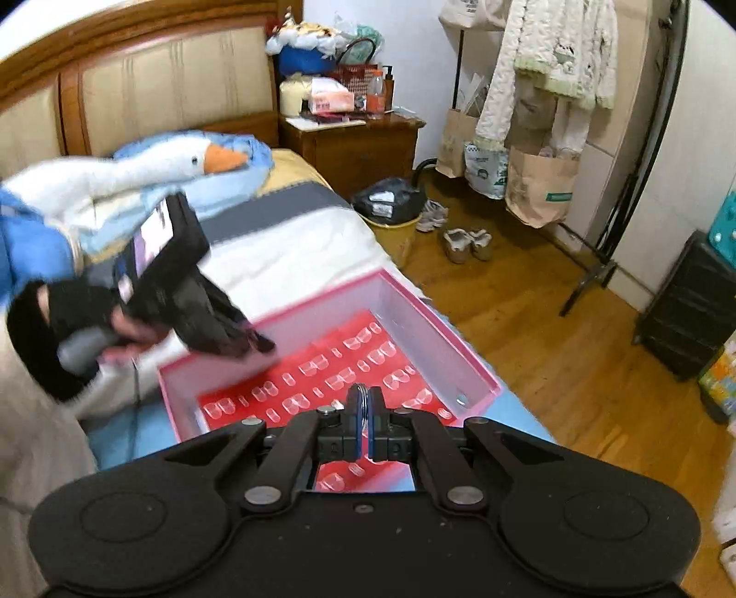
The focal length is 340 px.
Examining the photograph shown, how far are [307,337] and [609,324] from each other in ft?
4.258

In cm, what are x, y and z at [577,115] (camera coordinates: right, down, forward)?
(89.8, -86.3, 103.2)

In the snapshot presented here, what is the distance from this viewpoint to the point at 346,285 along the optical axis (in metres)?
0.425

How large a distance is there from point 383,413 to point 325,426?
0.020 metres

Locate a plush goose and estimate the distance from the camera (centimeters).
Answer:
(152,170), 68.3 centimeters

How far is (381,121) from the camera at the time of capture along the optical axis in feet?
3.267

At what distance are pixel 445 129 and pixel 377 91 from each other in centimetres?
62.1

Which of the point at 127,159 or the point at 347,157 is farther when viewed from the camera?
the point at 347,157

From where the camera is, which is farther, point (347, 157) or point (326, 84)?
point (347, 157)

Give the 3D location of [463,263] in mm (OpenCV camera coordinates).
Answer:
(409, -234, 1336)

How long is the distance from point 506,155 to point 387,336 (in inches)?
49.81

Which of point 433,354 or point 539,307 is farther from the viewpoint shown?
point 539,307

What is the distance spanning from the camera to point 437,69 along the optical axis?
1281 mm

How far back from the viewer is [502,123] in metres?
0.982

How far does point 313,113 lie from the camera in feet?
2.972

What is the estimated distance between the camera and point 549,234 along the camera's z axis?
4.850 ft

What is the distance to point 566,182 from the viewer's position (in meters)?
1.169

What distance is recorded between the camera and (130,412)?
400 mm

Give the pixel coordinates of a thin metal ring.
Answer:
[362, 391]
